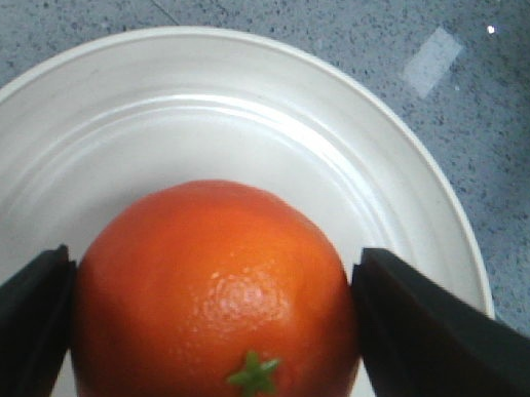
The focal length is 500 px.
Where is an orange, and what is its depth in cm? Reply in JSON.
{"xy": [215, 324], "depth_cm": 8.9}
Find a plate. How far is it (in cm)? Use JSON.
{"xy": [133, 114], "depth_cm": 19.2}
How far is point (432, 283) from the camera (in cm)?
9.1
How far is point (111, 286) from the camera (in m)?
0.10
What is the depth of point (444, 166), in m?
0.23
